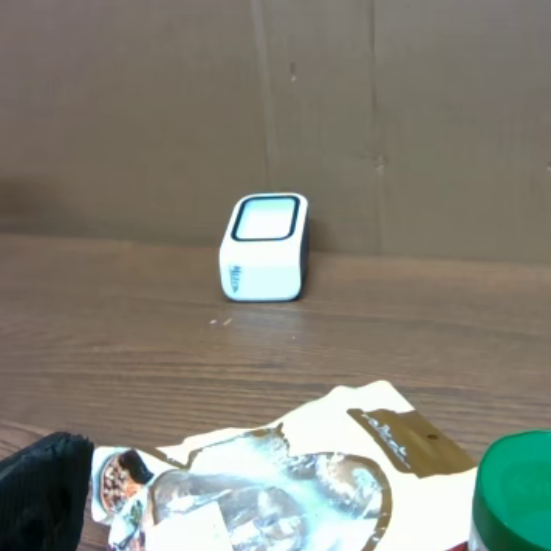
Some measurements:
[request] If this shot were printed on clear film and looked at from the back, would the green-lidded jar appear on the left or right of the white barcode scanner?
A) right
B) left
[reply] B)
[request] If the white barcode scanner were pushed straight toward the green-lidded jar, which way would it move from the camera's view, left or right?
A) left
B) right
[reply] B)
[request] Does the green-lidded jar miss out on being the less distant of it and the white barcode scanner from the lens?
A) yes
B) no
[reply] B)
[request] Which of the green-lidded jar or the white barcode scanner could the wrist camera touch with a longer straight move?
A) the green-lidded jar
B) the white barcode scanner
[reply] B)
